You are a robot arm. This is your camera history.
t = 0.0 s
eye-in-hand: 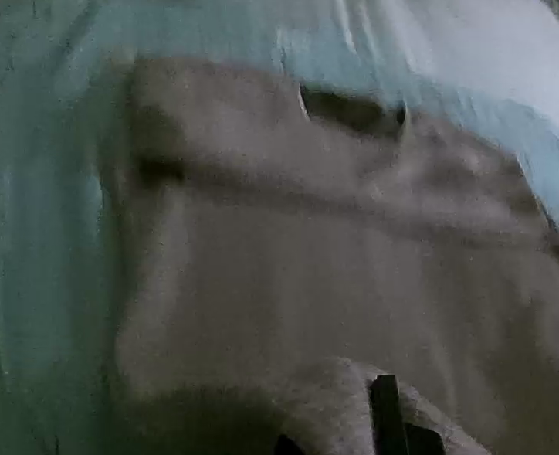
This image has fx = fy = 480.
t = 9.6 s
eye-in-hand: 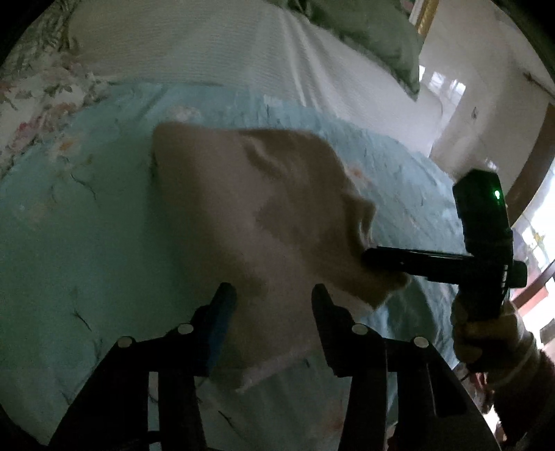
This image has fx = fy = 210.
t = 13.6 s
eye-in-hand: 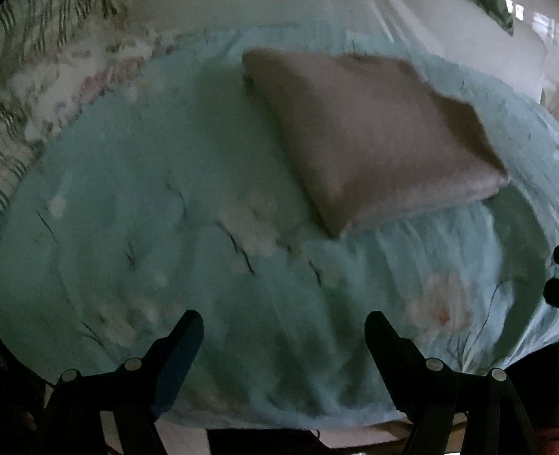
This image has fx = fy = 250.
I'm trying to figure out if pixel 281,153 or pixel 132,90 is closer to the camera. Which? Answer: Pixel 281,153
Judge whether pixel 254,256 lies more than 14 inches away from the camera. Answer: No
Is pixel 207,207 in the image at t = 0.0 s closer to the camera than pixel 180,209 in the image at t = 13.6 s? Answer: No
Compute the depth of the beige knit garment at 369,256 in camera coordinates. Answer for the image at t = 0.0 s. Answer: Around 14.8 inches
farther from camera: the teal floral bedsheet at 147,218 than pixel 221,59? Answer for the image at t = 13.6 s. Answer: No
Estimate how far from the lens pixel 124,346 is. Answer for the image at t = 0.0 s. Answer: Around 10.3 inches
